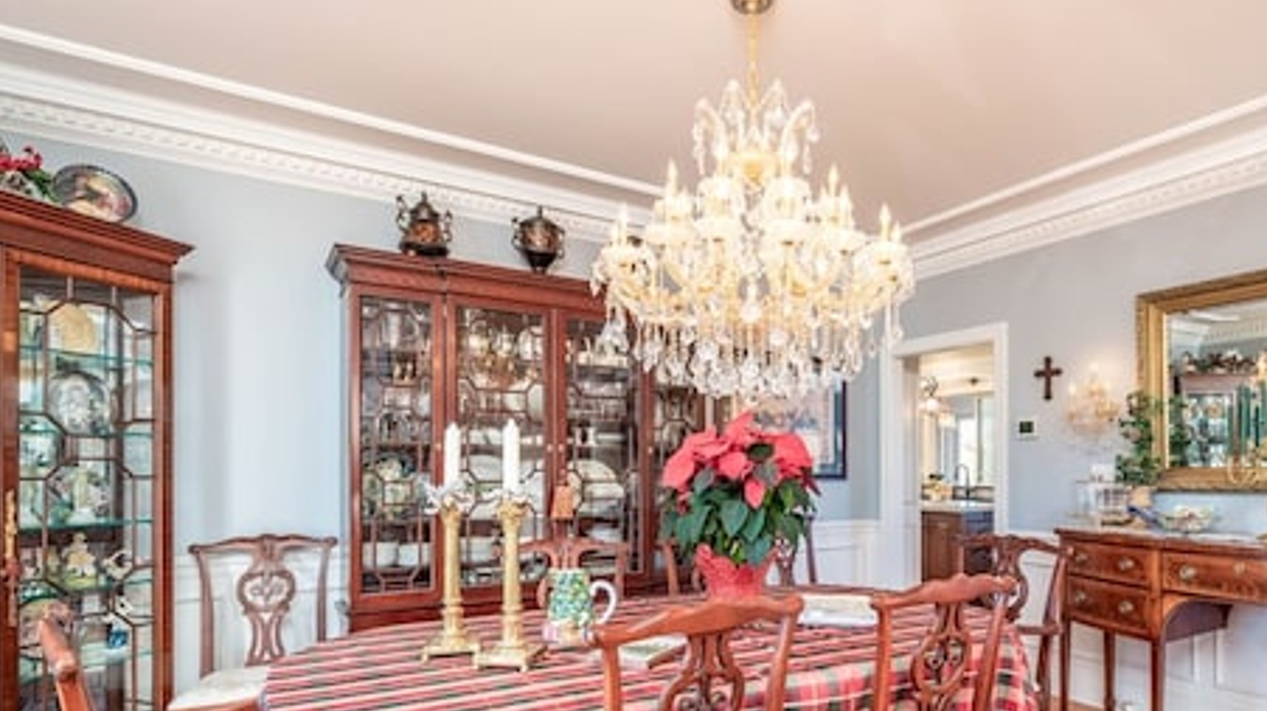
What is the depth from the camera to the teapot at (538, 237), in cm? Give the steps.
Opposite edges: (538, 208), (538, 272)
Actual span parallel to the image plane ≈ 30.6 cm
Span in pixels = 272 − 208 = 64 px
Focal length ≈ 770 px
Depth = focal length × actual span ÷ span in pixels = 770 × 30.6 ÷ 64 = 368.2 cm
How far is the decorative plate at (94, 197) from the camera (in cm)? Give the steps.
Opposite edges: (52, 179), (137, 203)
Actual span parallel to the image plane ≈ 32.0 cm
Span in pixels = √((137 − 52)² + (203 − 179)²) = 88 px
Depth = focal length × actual span ÷ span in pixels = 770 × 32.0 ÷ 88 = 280.0 cm
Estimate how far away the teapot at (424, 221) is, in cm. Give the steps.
Opposite edges: (424, 191), (424, 257)
Actual span parallel to the image plane ≈ 28.3 cm
Span in pixels = 257 − 191 = 66 px
Depth = focal length × actual span ÷ span in pixels = 770 × 28.3 ÷ 66 = 330.2 cm
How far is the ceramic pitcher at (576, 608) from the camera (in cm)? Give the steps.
Opposite edges: (578, 567), (578, 647)
Actual span parallel to the image plane ≈ 21.5 cm
Span in pixels = 647 − 567 = 80 px
Depth = focal length × actual span ÷ span in pixels = 770 × 21.5 ÷ 80 = 206.9 cm
